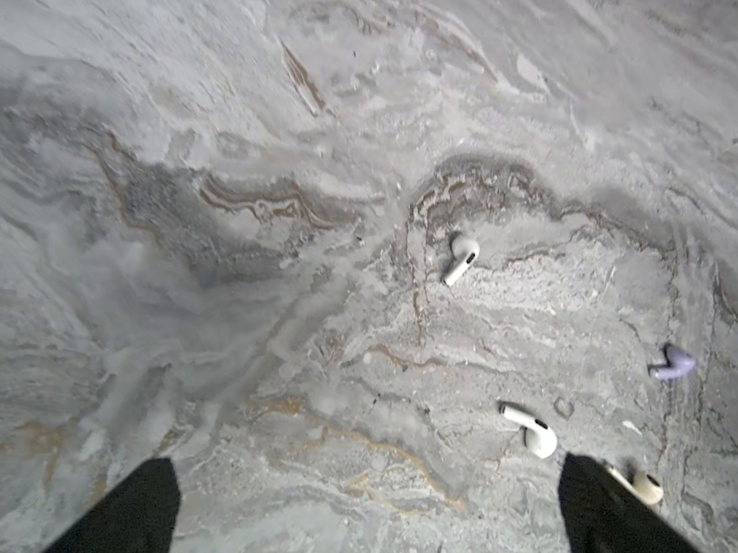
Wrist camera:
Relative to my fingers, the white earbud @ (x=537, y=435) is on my right.
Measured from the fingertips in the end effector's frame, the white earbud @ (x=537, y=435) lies 3.6 inches right, 4.1 inches down and 3.9 inches forward.
